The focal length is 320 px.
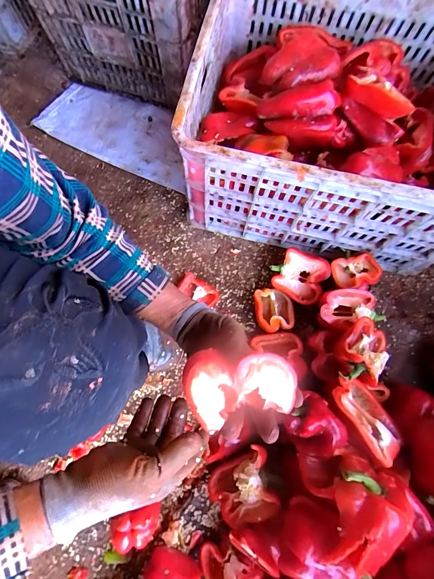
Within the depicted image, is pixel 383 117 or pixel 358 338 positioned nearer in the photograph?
pixel 383 117

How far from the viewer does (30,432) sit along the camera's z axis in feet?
0.550

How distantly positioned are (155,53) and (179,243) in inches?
14.80

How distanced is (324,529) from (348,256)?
443mm

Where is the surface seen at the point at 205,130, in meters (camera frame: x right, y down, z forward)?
(-0.021, -0.268, 0.529)

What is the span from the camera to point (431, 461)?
1.635 ft

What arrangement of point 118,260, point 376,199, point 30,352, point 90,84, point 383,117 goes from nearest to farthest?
1. point 30,352
2. point 118,260
3. point 376,199
4. point 383,117
5. point 90,84

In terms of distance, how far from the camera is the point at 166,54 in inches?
23.67

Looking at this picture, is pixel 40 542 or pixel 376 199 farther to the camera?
pixel 376 199

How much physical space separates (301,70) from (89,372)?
54.4 cm

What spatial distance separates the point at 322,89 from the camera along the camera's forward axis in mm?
473

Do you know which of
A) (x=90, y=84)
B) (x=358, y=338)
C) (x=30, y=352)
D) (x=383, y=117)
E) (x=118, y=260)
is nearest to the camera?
(x=30, y=352)

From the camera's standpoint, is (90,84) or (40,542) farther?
(90,84)

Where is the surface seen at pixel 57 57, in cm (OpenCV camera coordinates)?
(-40.0, -57.8, 75.3)

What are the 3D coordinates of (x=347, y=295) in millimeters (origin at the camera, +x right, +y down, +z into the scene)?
(239, 9, 617)

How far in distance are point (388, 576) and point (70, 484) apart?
1.434ft

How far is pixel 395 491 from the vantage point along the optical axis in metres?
0.442

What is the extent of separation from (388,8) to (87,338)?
651 mm

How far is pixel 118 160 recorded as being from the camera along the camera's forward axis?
2.378ft

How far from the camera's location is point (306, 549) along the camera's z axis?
0.444m

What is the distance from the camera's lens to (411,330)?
65.3cm

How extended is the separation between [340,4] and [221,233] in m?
0.424

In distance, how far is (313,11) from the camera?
0.519 metres
